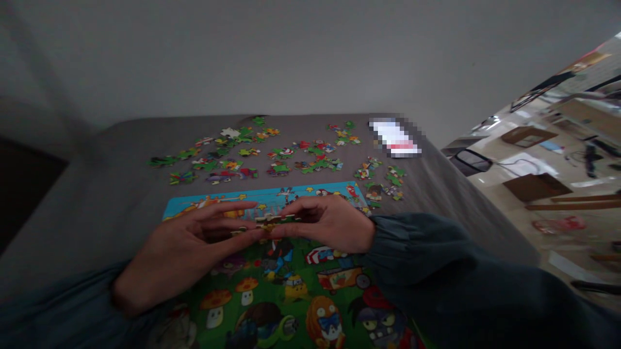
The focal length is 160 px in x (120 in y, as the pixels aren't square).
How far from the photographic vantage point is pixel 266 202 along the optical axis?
245 millimetres

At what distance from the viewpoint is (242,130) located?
0.33 m

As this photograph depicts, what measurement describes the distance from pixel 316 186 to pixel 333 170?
5.8 centimetres

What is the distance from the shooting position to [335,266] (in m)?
0.20

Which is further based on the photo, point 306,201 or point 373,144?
point 373,144

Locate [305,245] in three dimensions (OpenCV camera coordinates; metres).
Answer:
(-0.013, 0.128, 0.211)

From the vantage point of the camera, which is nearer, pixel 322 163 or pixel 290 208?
pixel 290 208

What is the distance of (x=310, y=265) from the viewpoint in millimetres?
199

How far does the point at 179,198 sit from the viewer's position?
0.764ft

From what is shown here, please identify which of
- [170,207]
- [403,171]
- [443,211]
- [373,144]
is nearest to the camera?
[170,207]

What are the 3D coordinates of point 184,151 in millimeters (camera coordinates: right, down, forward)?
(-236, -58, 280)

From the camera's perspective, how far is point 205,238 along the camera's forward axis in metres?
0.17

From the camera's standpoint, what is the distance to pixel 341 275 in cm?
19.6

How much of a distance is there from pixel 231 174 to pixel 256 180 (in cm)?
4.4

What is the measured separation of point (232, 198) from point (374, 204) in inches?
9.26

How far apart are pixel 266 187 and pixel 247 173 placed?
0.05m

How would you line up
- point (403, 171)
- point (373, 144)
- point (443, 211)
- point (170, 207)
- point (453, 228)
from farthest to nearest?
point (373, 144), point (403, 171), point (443, 211), point (170, 207), point (453, 228)

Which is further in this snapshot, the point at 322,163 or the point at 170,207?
the point at 322,163

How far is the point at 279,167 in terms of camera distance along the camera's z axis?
29.1cm

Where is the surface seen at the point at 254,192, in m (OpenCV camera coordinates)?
(-0.100, 0.038, 0.254)

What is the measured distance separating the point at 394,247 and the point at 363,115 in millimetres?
421

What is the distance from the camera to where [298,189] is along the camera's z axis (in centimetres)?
26.9

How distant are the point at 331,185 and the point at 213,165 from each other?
21.1 centimetres
